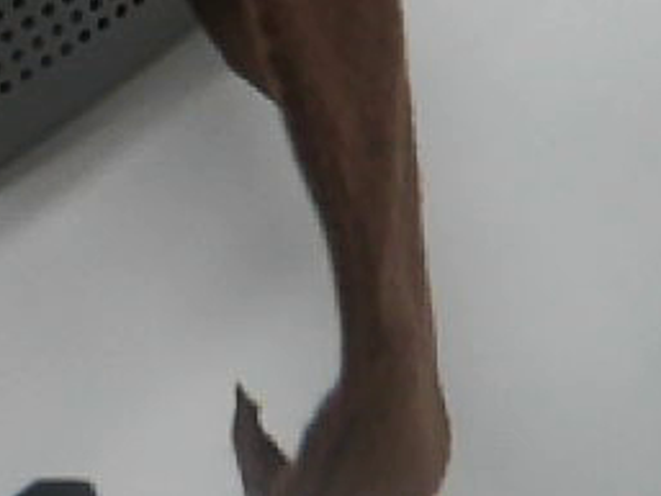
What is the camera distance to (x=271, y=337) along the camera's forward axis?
358 mm

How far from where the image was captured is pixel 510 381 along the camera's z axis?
1.083 ft

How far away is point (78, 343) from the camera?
37.3cm

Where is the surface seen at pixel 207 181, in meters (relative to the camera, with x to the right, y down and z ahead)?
(-0.038, -0.021, 0.404)

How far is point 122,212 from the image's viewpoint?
403 mm

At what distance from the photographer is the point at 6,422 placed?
361 mm

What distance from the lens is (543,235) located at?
360mm

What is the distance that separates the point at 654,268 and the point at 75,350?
16.4 cm

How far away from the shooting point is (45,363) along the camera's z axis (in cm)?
37.1

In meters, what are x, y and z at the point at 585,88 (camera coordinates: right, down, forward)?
(0.079, -0.050, 0.394)

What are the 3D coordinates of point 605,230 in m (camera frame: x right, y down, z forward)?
(0.077, -0.005, 0.355)

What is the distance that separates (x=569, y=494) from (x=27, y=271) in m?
0.182

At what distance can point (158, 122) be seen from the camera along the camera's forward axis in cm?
42.6

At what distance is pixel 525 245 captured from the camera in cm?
35.8
